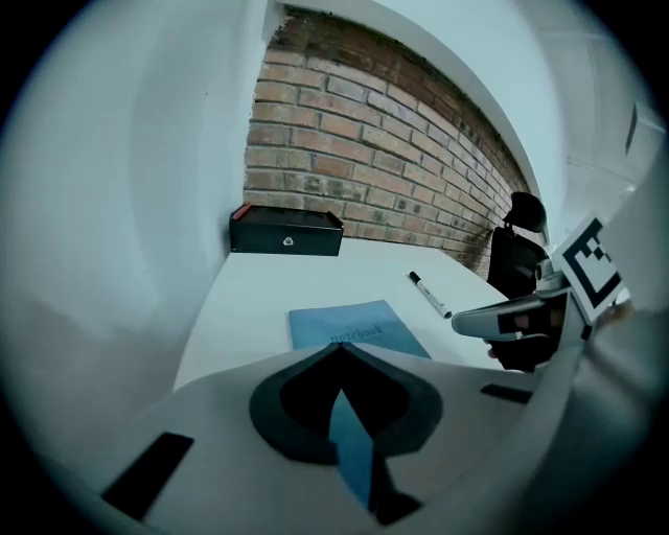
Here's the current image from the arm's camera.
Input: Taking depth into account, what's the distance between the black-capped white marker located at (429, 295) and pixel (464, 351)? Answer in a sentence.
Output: A string stretched from the black-capped white marker located at (429, 295) to pixel (464, 351) would measure 13.3 centimeters.
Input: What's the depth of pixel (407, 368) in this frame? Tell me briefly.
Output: The range from the camera to pixel (407, 368) is 6.4 centimeters.
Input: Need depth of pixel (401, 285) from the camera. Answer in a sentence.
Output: From the look of it, pixel (401, 285) is 32.4 centimeters from the camera.
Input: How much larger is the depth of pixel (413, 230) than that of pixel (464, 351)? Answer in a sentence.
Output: Pixel (413, 230) is more remote from the camera than pixel (464, 351) by 41.3 centimeters.
